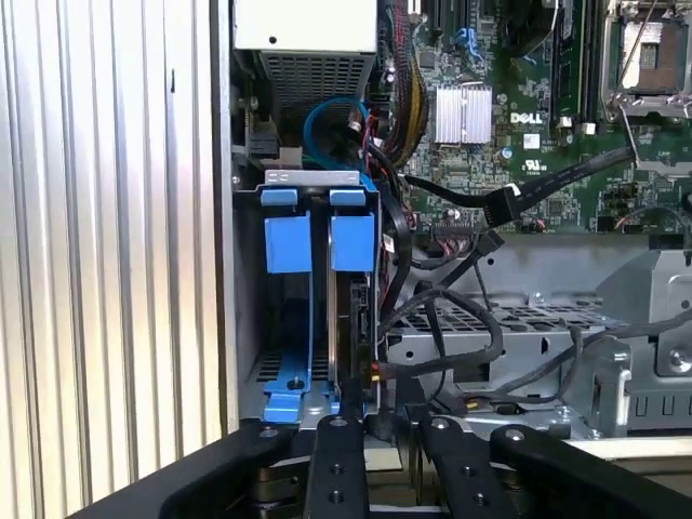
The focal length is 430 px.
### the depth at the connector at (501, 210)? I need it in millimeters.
169

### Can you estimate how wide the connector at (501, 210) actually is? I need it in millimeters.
12

